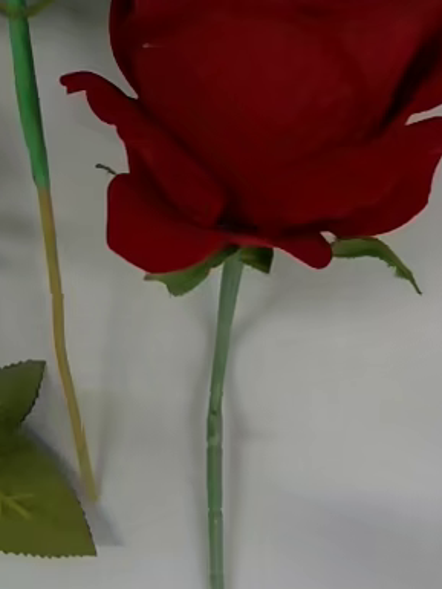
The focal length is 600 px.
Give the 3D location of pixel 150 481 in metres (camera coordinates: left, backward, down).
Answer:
(0.027, -0.229, 0.071)

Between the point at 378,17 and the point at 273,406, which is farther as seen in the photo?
the point at 273,406

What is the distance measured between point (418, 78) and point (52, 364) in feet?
0.511

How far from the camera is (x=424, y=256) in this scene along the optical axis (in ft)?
0.587

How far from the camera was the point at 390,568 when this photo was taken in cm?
22.6

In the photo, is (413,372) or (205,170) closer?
(205,170)

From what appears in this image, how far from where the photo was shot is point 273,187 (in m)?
0.120

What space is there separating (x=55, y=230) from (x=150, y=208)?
0.265ft

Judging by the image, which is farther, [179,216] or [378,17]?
[179,216]

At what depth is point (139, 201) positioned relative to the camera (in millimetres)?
126

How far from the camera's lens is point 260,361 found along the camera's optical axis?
0.662 feet

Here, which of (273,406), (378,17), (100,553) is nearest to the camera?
(378,17)

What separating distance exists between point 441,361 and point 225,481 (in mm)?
90

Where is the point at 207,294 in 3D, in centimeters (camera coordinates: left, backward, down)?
(0.4, -19.6, 0.0)

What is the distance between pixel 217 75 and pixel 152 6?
2.1 cm

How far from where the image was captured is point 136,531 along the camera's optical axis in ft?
0.787

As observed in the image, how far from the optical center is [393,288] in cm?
18.4

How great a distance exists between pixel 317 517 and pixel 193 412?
6.2 centimetres

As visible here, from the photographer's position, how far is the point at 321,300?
19.0 centimetres

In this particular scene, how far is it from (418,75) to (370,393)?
11.4cm

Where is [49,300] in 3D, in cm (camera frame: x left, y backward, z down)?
(5.8, -20.6, 0.2)

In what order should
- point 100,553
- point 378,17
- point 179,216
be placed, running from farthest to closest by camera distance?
point 100,553 → point 179,216 → point 378,17

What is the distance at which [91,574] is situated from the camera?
0.253 m
